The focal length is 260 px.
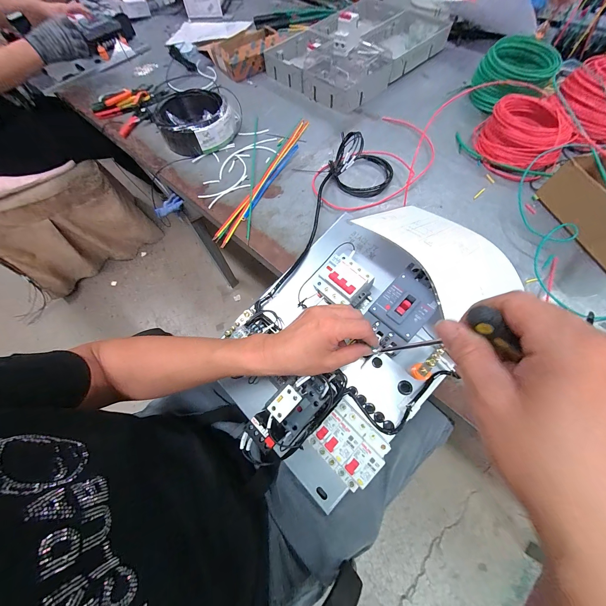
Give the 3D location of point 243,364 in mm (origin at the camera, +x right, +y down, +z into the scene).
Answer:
(-74, 77, 322)

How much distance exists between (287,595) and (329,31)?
4.479 ft

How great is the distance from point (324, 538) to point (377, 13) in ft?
4.931

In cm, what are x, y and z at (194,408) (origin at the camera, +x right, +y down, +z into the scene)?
(-19.3, 18.6, 45.4)

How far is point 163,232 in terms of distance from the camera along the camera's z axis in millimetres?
1342

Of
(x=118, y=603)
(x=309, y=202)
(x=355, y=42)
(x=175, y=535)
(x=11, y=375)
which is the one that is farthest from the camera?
(x=355, y=42)

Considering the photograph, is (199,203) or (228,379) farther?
(199,203)

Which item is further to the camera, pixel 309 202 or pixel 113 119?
pixel 113 119

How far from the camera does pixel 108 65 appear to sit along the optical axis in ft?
2.842

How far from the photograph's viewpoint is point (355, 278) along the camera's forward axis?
406 mm

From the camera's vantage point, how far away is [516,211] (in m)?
0.555

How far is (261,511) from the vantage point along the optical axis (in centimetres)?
36.8

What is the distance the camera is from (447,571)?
771mm

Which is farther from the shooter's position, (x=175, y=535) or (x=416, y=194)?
(x=416, y=194)

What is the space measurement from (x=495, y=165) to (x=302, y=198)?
0.449 meters

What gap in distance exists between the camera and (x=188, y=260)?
4.217 feet

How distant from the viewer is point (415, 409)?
0.393 metres

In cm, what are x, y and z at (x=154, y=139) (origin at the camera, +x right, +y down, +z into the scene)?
(-40.8, -44.8, 70.5)

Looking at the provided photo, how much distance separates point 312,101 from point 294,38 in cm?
28.4

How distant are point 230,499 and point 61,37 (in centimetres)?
122.8

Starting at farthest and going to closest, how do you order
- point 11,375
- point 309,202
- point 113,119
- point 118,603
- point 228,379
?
point 113,119
point 309,202
point 228,379
point 11,375
point 118,603

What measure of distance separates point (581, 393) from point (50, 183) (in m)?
1.412

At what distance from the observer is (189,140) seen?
654 millimetres
